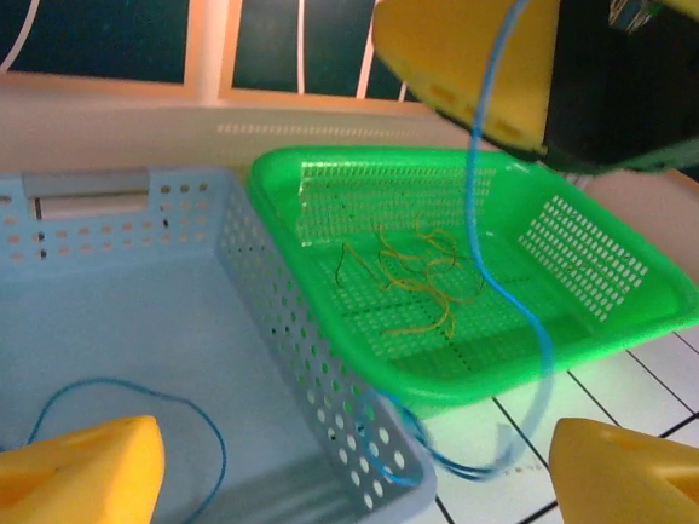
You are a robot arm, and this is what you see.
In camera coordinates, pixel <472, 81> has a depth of 0.144 m.
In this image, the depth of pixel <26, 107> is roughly 0.374 m.
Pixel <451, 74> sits 0.144 m from the camera.
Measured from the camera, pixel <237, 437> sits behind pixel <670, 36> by 0.177 m.
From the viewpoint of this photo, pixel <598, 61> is 0.143 m away.
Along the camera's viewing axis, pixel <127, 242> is 0.375 m out.
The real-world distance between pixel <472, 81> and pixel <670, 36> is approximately 0.051 m.
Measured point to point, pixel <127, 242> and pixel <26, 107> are 0.133 m apart.
